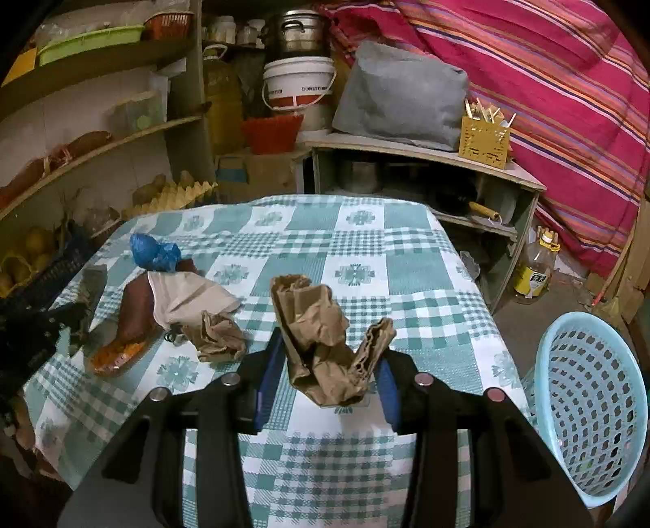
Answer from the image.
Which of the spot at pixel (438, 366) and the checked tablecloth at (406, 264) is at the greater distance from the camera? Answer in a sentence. The checked tablecloth at (406, 264), it's more distant.
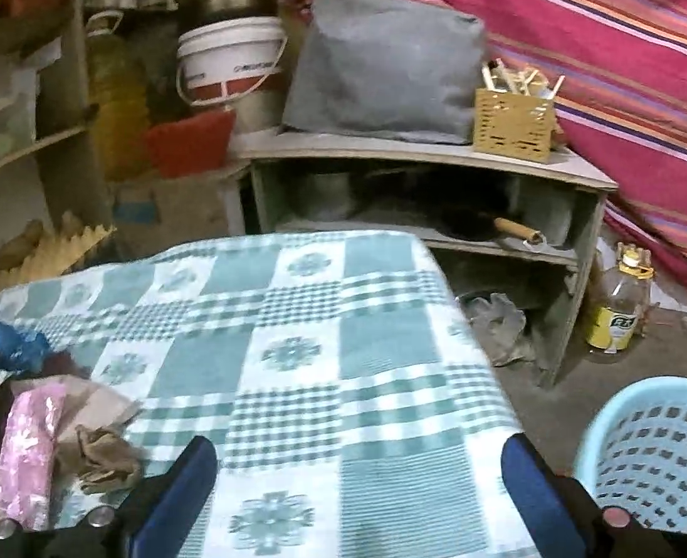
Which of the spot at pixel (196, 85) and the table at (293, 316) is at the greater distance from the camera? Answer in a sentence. The spot at pixel (196, 85), it's more distant.
